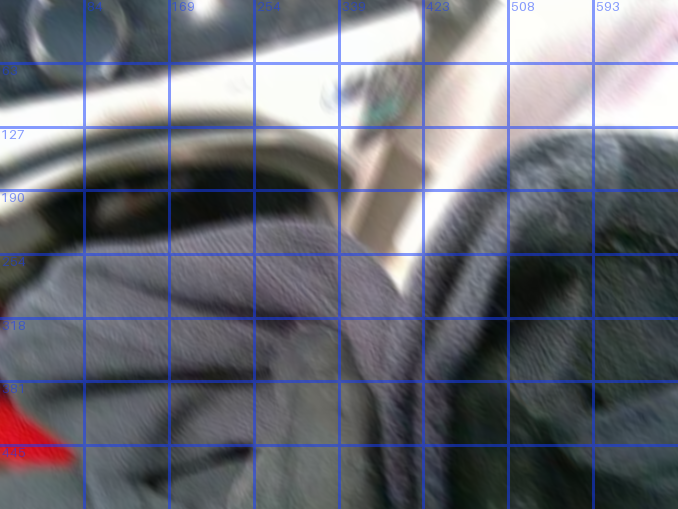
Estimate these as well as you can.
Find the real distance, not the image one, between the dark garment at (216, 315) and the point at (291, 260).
0.8 inches
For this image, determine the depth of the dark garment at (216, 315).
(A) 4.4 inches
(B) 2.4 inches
A
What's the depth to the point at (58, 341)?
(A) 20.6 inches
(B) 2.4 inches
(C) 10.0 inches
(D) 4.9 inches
D
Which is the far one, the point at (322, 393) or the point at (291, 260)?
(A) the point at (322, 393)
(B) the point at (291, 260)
B
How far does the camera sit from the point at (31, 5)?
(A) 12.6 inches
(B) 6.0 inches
A
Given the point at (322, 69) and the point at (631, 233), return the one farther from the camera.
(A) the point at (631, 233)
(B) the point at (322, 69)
B
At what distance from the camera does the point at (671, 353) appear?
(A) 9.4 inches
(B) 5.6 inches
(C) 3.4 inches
C
